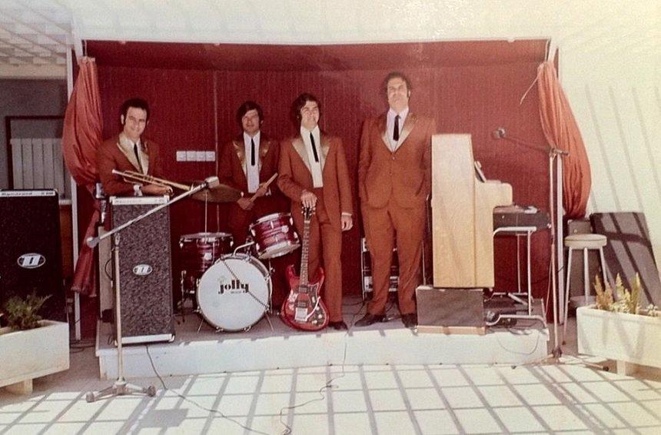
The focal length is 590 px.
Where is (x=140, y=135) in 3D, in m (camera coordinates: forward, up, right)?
(4.68, 0.65, -1.50)

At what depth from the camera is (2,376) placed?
3.62m

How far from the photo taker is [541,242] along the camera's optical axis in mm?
5410

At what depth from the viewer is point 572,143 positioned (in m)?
5.08

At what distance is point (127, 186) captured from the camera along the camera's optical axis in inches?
173

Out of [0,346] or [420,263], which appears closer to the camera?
[0,346]

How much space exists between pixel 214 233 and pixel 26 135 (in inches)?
202

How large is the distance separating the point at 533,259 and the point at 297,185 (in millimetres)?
2408

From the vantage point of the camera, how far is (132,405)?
3.46 metres

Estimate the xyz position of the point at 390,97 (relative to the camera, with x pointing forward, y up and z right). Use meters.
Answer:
(4.38, 0.89, 0.45)

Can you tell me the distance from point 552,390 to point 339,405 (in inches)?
50.7

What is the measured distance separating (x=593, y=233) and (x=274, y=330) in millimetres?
2981

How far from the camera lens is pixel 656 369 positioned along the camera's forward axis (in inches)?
152

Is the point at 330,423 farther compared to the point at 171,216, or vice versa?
the point at 171,216

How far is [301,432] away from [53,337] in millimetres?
1915

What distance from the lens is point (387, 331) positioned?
4.22 metres

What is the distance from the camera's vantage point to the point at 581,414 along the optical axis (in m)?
3.18

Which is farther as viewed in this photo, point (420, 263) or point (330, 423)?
point (420, 263)

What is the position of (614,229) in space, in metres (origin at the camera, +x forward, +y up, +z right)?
(5.36, -0.10, 2.57)

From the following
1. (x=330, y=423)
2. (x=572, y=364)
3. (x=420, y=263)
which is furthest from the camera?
(x=420, y=263)

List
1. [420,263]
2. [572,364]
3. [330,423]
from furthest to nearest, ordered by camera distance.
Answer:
[420,263] > [572,364] > [330,423]

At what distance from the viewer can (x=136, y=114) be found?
14.7 ft

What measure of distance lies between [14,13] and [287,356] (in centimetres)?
327
